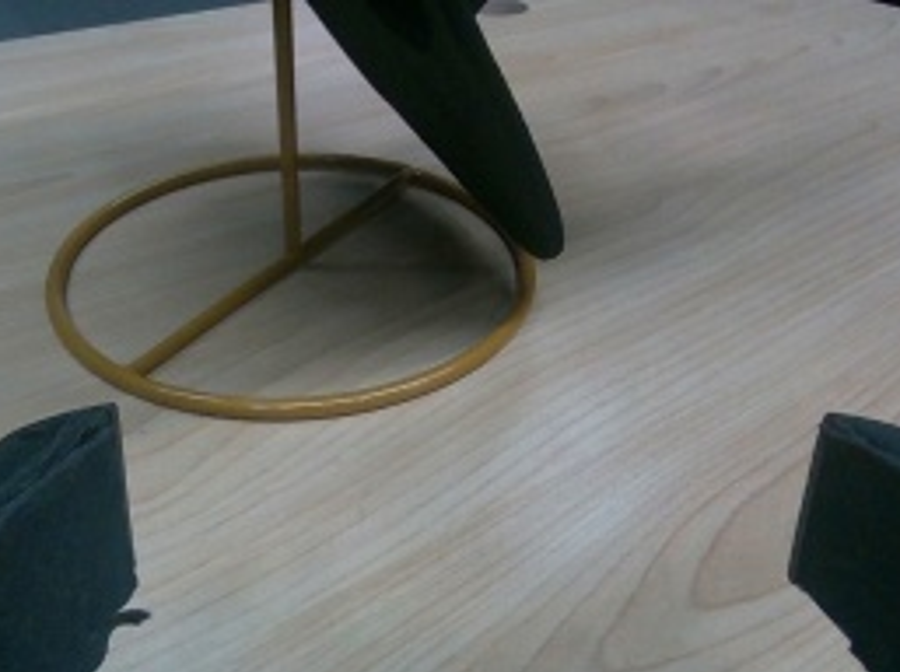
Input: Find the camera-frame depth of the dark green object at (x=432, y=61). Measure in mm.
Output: 176
